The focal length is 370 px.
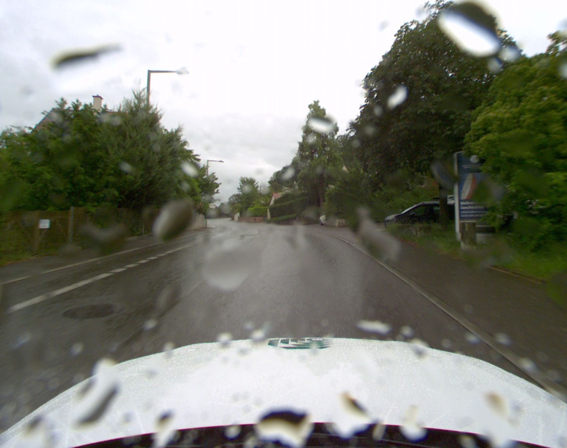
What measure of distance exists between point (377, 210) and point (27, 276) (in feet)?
88.3

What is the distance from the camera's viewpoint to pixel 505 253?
25.3ft

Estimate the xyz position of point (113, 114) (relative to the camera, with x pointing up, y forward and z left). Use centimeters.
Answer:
(406, 1370, 635)

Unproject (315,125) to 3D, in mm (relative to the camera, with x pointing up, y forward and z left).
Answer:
(13085, 48717, -4306)

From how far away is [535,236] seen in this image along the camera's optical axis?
340 inches

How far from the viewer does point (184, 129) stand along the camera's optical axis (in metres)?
17.3

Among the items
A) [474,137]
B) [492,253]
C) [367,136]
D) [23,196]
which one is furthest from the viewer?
[367,136]

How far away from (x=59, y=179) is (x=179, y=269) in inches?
275

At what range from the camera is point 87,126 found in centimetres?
1353

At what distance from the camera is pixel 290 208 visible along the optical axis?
5288cm

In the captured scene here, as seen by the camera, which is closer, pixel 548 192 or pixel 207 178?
pixel 548 192

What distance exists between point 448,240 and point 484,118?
410cm

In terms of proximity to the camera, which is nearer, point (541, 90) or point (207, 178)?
point (541, 90)

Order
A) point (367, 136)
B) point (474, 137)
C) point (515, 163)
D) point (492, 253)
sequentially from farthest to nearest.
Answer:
point (367, 136), point (474, 137), point (492, 253), point (515, 163)

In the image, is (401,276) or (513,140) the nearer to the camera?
(401,276)

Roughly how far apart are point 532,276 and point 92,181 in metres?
13.1

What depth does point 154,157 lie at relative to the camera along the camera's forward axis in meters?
14.4

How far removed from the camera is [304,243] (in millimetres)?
14207

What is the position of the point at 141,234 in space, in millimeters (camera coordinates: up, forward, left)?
(-424, 17104, 6456)

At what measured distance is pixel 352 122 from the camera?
57.5 feet

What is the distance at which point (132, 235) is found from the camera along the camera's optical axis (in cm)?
1628

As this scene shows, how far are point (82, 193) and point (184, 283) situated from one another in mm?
8208

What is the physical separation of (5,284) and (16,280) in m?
0.35
